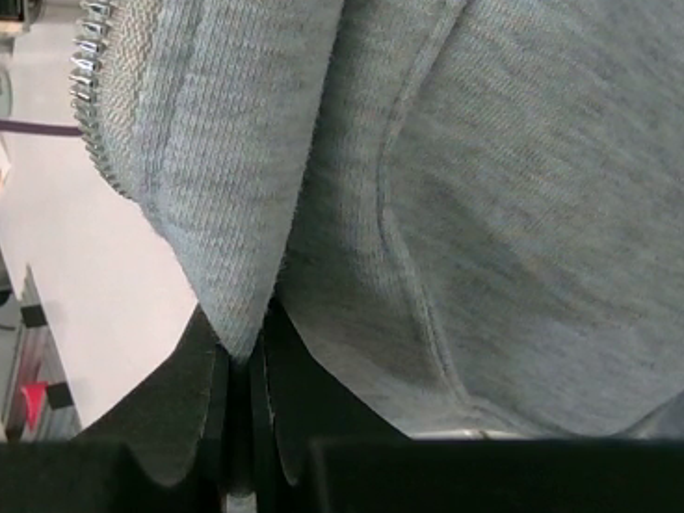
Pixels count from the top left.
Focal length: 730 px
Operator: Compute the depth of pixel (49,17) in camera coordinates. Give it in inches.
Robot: Estimated at 19.0 in.
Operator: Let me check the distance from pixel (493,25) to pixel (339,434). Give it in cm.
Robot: 6.8 cm
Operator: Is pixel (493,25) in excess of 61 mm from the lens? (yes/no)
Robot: Yes.
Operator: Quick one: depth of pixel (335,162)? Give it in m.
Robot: 0.121 m or so.
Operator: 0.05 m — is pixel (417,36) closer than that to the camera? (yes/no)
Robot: No.
